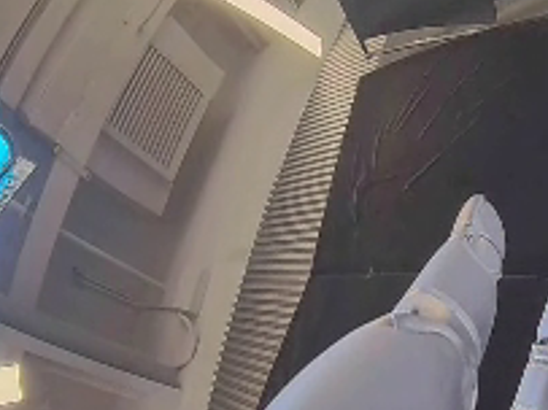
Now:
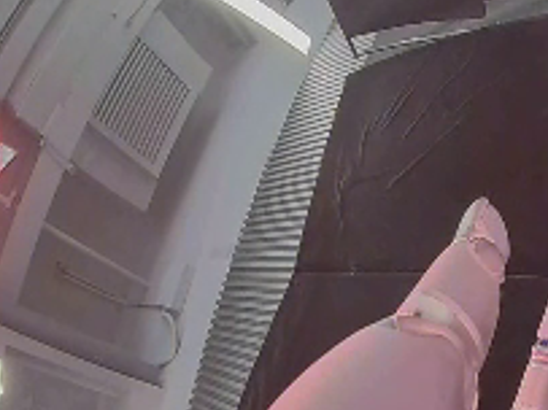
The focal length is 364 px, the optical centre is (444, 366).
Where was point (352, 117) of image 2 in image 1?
[366, 119]
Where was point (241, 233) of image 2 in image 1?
[257, 236]
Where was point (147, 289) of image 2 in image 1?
[163, 293]
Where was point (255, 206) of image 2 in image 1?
[270, 209]
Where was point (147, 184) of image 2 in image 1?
[161, 189]
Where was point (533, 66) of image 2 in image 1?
[546, 65]
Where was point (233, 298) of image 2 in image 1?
[250, 300]
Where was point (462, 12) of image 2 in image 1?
[474, 12]
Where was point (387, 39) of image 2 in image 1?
[400, 40]
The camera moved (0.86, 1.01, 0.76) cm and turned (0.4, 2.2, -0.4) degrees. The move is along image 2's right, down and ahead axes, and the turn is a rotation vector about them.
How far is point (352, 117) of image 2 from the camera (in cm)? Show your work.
Same point in image 1: (366, 119)
Lens distortion: too large to triangulate
Depth: about 121.9 cm
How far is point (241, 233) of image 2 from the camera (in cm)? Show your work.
Same point in image 1: (257, 236)
Lens distortion: too large to triangulate
Depth: about 140.3 cm
